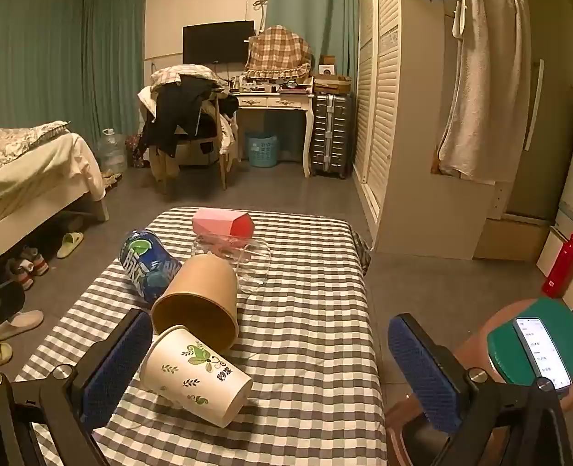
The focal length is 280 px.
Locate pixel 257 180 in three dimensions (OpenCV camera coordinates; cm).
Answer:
(-23.3, -41.8, 222.8)

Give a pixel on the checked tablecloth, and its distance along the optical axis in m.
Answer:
(295, 382), 0.245 m

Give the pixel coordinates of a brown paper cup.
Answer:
[198,304]

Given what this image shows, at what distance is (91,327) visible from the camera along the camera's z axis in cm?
27.5

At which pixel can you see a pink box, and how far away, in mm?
(222,221), 426 mm

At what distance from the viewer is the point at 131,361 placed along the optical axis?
0.08 meters

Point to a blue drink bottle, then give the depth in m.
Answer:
[145,267], 0.300 m

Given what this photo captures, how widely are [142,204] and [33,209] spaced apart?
2.846 feet

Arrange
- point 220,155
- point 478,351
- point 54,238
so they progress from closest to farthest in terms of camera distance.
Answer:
point 478,351
point 54,238
point 220,155

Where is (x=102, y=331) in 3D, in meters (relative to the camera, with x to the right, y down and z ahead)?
(-0.220, 0.120, 0.274)

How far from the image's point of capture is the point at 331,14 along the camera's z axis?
1.99 meters

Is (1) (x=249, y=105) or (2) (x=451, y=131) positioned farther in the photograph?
(1) (x=249, y=105)

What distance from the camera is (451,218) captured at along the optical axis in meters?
1.22

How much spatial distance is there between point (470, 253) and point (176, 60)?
9.894ft

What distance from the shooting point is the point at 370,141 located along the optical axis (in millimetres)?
1815

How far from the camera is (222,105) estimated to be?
1.78 m

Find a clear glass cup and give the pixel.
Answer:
(242,260)

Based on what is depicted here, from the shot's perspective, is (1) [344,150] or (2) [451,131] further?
(1) [344,150]

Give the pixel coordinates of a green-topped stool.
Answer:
(564, 328)

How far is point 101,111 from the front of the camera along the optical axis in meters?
2.71

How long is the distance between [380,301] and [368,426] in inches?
36.60

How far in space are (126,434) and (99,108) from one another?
12.240ft

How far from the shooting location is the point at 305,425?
0.20m
